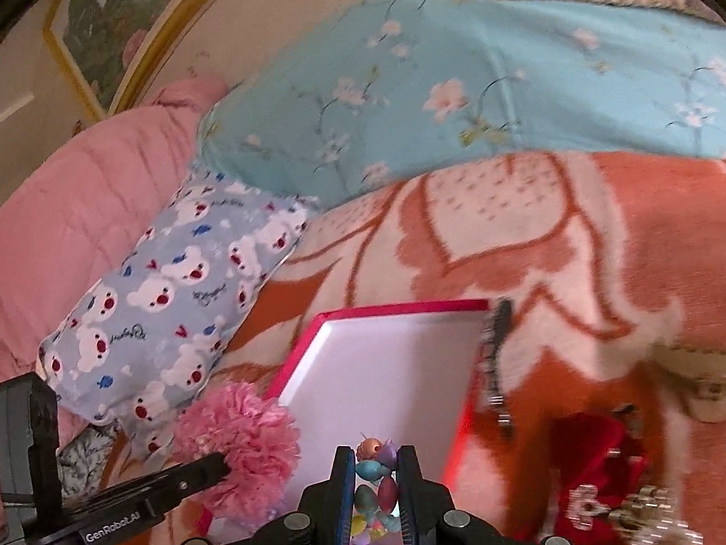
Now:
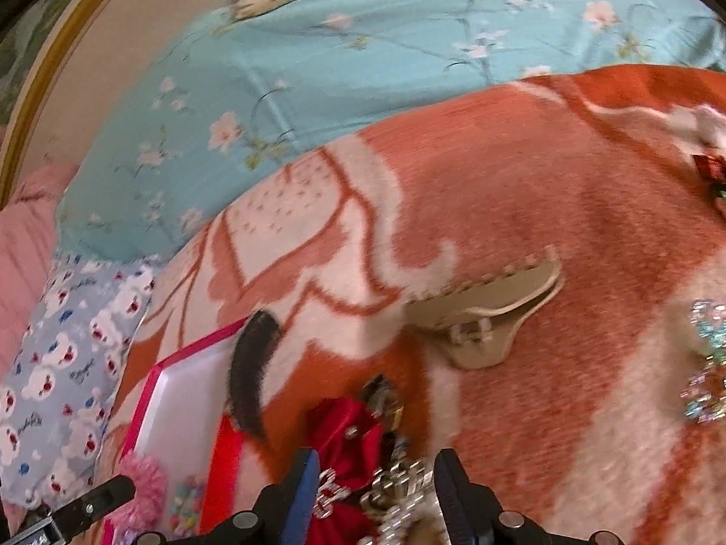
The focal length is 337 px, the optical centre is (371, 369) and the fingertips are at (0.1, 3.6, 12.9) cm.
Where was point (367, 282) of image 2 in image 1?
[598, 306]
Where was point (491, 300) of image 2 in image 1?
out of view
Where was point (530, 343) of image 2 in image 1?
out of view
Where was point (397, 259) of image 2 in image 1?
[627, 295]
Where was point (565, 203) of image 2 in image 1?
out of view
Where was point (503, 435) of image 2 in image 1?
[722, 480]
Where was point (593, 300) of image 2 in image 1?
out of view
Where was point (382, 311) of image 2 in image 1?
[616, 340]
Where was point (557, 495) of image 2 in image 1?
out of view
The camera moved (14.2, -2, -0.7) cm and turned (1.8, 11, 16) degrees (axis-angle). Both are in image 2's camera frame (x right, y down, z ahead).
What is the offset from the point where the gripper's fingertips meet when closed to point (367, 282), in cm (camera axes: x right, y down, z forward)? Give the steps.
In image 1: (598, 306)
Lens distortion: too large to triangulate
Depth ≈ 30.5 cm
Right of the camera = (x - centre x) · depth / focal length = (367 - 371) · 30.5 / 337 = -0.4 cm
Down from the camera = (y - centre y) · depth / focal length = (282 - 369) · 30.5 / 337 = -7.9 cm
Offset = (right, down, depth) - fingertips = (-0.4, -7.9, 30.5) - (0.1, 3.6, 12.9) = (-0.5, -11.5, 17.6) cm
Between the fingers? no
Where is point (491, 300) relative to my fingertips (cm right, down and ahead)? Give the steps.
In image 1: out of view, so can't triangulate
Depth ≈ 17.5 cm
Right of the camera ≈ 6.6 cm
Down from the camera ≈ -3.8 cm
Offset = (right, down, depth) - fingertips = (6.6, -3.8, 17.5) - (0.1, 3.6, 12.9) = (6.5, -7.4, 4.6) cm
Between the fingers? no
